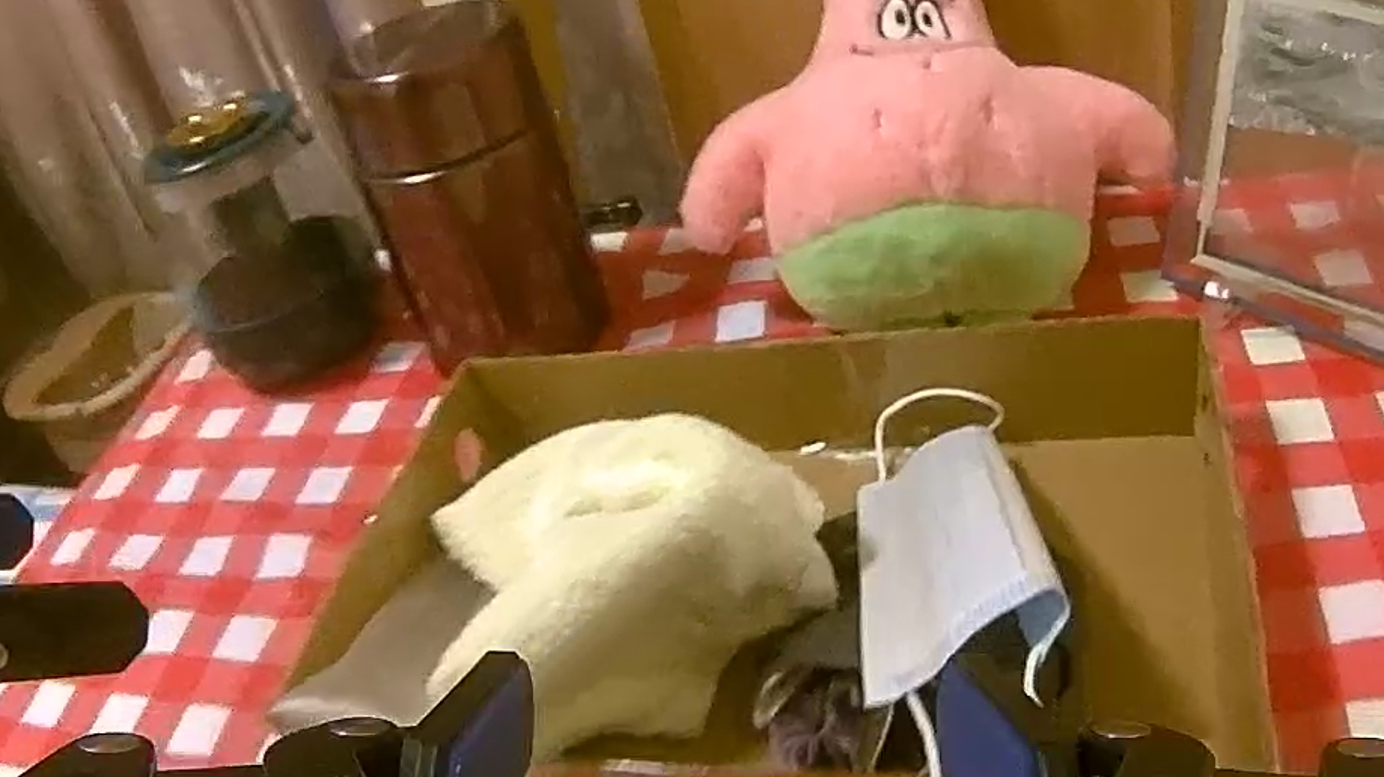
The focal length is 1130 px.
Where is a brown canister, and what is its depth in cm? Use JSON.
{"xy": [440, 103], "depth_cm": 52.4}
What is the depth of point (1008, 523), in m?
0.35
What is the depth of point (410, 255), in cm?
58.3
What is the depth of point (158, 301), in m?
2.00
